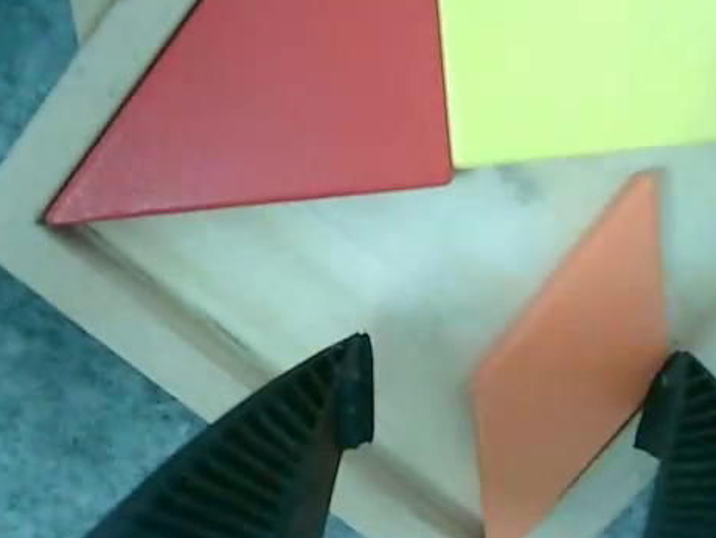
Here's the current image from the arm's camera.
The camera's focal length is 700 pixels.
Input: which is nearer, the spot at pixel (252, 310) or the yellow triangle @ (608, 13)
(A) the spot at pixel (252, 310) (B) the yellow triangle @ (608, 13)
Output: (B) the yellow triangle @ (608, 13)
Input: Taking depth into account, what's the distance between the spot at pixel (98, 248) and the spot at pixel (109, 237)?
Output: 0.3 centimeters
Input: Depth to the red triangle @ (298, 76), please.
(A) 12.2 centimeters (B) 18.9 centimeters (C) 29.1 centimeters (D) 7.9 centimeters
Output: (A) 12.2 centimeters
Input: So how far away from us is the spot at pixel (98, 248) in this picture?
(A) 3.0 centimeters (B) 6.4 centimeters (C) 13.6 centimeters (D) 1.4 centimeters
Output: (C) 13.6 centimeters
